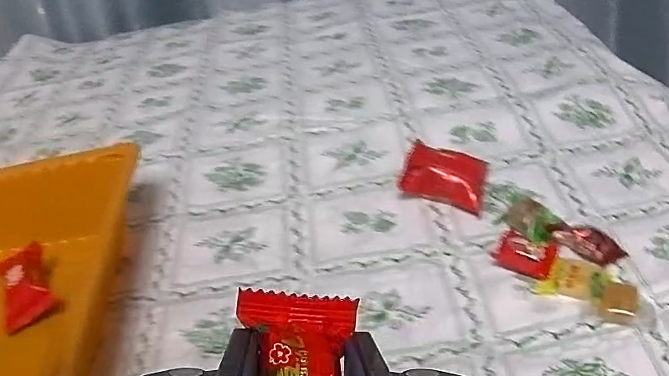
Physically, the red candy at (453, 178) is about 59 millimeters in length.
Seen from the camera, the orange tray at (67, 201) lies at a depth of 483 millimeters.
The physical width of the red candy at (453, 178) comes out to 38 millimeters.
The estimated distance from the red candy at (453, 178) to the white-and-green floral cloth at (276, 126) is 201 millimeters.
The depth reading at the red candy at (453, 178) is 437 millimeters.
